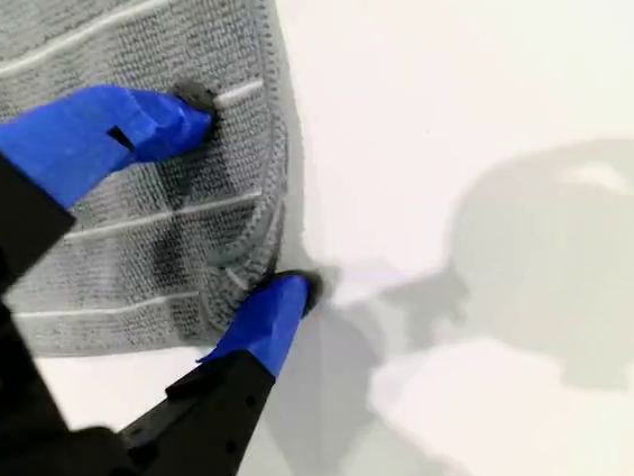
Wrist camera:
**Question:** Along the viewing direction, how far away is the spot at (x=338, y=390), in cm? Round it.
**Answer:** Roughly 16 cm.

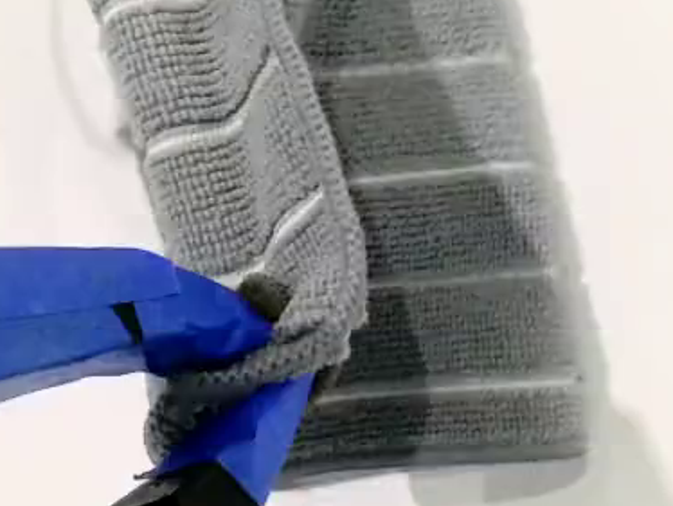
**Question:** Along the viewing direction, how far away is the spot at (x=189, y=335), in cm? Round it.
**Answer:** Roughly 11 cm.

